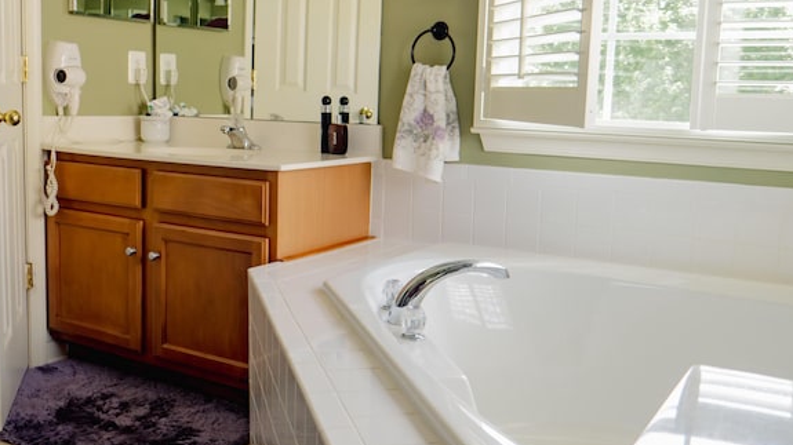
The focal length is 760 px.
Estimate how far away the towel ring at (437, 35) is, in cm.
281.6
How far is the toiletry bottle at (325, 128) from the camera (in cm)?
296.9
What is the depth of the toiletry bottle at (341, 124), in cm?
292.6
